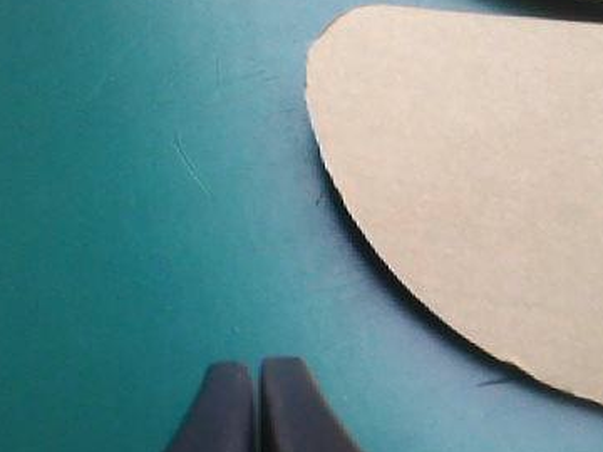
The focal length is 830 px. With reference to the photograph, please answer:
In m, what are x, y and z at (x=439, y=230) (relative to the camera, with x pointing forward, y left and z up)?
(0.206, -0.034, -0.001)

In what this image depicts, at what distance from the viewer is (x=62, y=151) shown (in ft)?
0.735

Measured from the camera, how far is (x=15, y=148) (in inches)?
8.88

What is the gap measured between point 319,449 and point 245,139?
0.140 meters

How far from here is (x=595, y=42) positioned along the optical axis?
21.6 cm

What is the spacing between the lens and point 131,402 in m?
0.204

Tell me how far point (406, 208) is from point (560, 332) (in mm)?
45

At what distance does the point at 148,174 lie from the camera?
0.722 feet

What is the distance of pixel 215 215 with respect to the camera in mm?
216

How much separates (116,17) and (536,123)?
0.119m

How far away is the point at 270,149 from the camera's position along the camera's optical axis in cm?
22.0

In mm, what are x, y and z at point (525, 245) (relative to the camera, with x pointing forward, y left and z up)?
(203, -53, -5)

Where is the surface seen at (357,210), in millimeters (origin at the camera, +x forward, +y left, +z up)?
(208, -14, 4)

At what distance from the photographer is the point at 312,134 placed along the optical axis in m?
0.220

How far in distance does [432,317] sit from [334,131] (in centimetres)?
5.3

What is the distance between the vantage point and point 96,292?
212mm

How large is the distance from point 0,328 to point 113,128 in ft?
0.201
